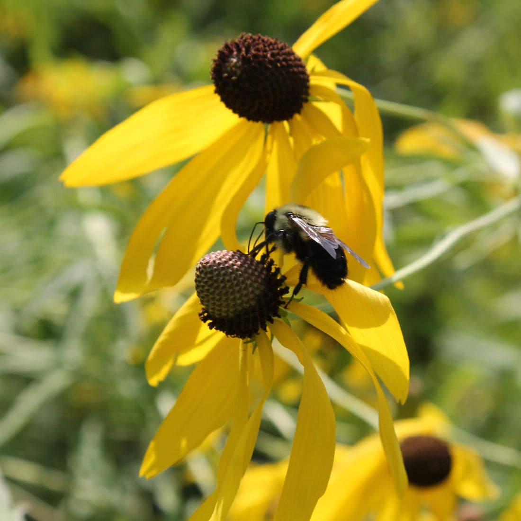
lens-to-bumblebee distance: 18.0 cm
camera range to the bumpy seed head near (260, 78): 19.4 cm
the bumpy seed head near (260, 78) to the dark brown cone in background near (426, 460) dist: 9.4 cm
